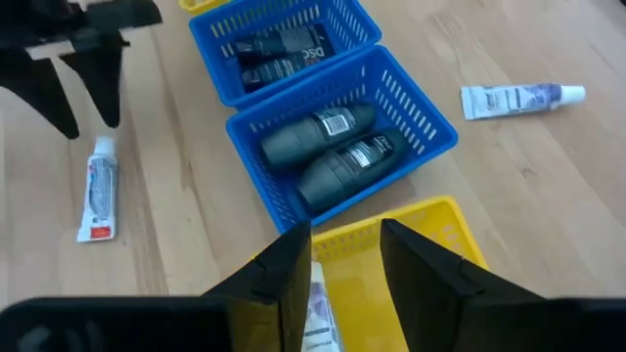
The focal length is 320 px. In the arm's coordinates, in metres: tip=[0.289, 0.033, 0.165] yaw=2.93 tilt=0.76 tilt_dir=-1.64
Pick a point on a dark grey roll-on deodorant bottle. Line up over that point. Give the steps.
Dark grey roll-on deodorant bottle: at (303, 140)
Going straight down, the gripper lands at: (353, 276)
Offset right in the picture ≈ -0.036 m
Offset up in the picture ≈ 0.107 m
Picture right, in the arm's axes = (cos(yaw), sin(yaw)) = (cos(2.93), sin(2.93)) = (-0.978, 0.210)
Picture up, in the arm's axes = (-sin(yaw), cos(yaw)) = (-0.210, -0.978)
Move = offset right × picture right + offset up × picture up = -0.036 × (-0.978, 0.210) + 0.107 × (-0.210, -0.978) = (0.013, -0.112) m
New position = tip + move = (0.289, 0.033) + (0.013, -0.112) = (0.302, -0.079) m
Distance to move = √(0.013² + (-0.112)²) = 0.113 m
Lined up before the move (within 0.02 m)? 0.113 ≥ 0.02, so no
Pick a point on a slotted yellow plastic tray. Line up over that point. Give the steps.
Slotted yellow plastic tray: at (346, 247)
Going straight down, the gripper lands at: (353, 276)
Offset right in the picture ≈ -0.004 m
Offset up in the picture ≈ 0.020 m
Picture right, in the arm's axes = (cos(yaw), sin(yaw)) = (cos(2.93), sin(2.93)) = (-0.978, 0.210)
Picture up, in the arm's axes = (-sin(yaw), cos(yaw)) = (-0.210, -0.978)
Move = offset right × picture right + offset up × picture up = -0.004 × (-0.978, 0.210) + 0.020 × (-0.210, -0.978) = (0.000, -0.020) m
New position = tip + move = (0.289, 0.033) + (0.000, -0.020) = (0.289, 0.013) m
Distance to move = √(0.000² + (-0.020)²) = 0.02000 m
Lined up before the move (within 0.02 m)? 0.02000 ≥ 0.02, so no
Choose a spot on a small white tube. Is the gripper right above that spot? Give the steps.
Small white tube: at (96, 230)
Going straight down, the gripper lands at: (353, 276)
Offset right in the picture ≈ -0.233 m
Offset up in the picture ≈ 0.040 m
Picture right, in the arm's axes = (cos(yaw), sin(yaw)) = (cos(2.93), sin(2.93)) = (-0.978, 0.210)
Picture up, in the arm's axes = (-sin(yaw), cos(yaw)) = (-0.210, -0.978)
Move = offset right × picture right + offset up × picture up = -0.233 × (-0.978, 0.210) + 0.040 × (-0.210, -0.978) = (0.219, -0.088) m
New position = tip + move = (0.289, 0.033) + (0.219, -0.088) = (0.508, -0.055) m
Distance to move = √(0.219² + (-0.088)²) = 0.236 m
Lined up (within 0.02 m)? 0.236 ≥ 0.02, so no
